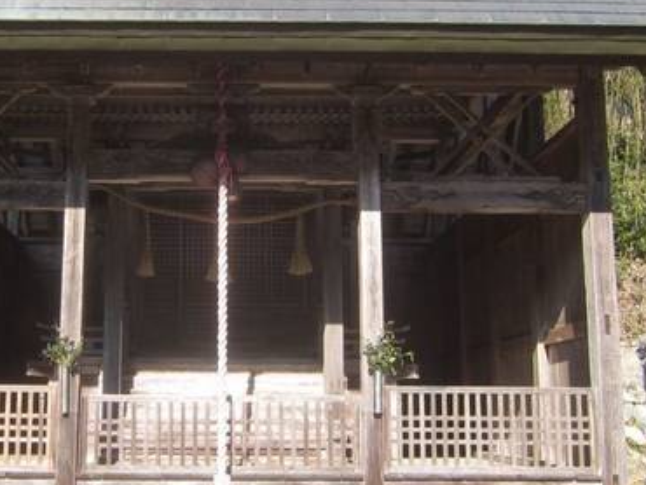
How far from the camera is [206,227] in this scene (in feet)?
39.5

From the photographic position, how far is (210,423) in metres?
7.59

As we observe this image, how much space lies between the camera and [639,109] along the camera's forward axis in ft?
46.3

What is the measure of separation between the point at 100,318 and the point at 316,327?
9.45ft

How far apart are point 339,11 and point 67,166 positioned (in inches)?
110

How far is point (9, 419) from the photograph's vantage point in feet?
23.5

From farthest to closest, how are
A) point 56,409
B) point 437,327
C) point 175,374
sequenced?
point 437,327
point 175,374
point 56,409

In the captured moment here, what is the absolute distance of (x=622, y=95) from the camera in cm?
1460

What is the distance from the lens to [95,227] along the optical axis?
11.4 m

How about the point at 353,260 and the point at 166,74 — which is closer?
the point at 166,74

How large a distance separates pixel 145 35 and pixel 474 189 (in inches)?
126

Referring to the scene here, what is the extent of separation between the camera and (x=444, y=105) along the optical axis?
8.86 m

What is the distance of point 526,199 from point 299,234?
360 centimetres

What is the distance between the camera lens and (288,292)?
12.0 metres

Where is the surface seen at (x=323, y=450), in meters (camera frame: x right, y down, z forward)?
(-0.01, 1.75, 7.45)

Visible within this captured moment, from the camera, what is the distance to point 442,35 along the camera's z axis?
721 centimetres

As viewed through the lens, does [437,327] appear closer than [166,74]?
No

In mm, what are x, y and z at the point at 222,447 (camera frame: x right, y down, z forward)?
(-788, 1594, 6791)

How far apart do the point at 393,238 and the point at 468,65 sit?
5.46 metres

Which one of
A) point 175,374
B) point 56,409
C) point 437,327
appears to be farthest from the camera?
point 437,327

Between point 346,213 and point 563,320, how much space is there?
139 inches

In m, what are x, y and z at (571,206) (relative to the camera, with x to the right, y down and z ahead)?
(2.18, -0.32, 8.16)

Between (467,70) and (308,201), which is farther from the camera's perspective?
(308,201)
